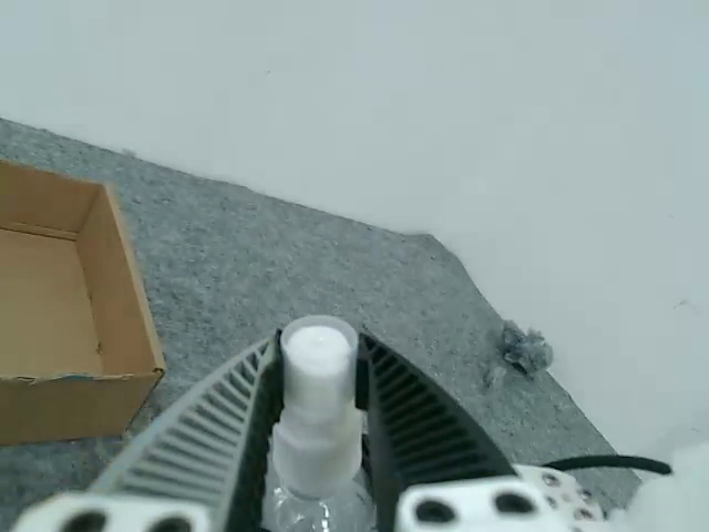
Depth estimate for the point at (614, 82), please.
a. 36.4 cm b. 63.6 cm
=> b. 63.6 cm
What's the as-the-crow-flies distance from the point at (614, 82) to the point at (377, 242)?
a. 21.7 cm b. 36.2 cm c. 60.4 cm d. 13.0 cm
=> b. 36.2 cm
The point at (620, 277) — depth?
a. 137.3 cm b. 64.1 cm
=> b. 64.1 cm
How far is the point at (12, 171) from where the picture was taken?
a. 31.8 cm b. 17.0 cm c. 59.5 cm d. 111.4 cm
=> a. 31.8 cm
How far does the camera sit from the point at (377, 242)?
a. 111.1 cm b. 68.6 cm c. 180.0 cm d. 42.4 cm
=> b. 68.6 cm
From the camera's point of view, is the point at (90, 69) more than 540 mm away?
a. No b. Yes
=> a. No
